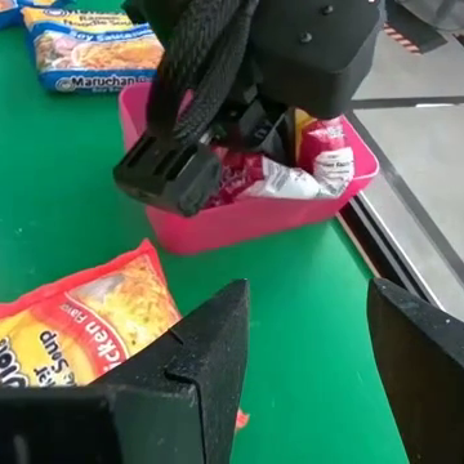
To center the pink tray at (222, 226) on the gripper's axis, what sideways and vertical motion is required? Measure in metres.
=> Left: 0.050 metres, down: 0.047 metres
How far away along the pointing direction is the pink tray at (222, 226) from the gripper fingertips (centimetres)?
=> About 18.2 centimetres
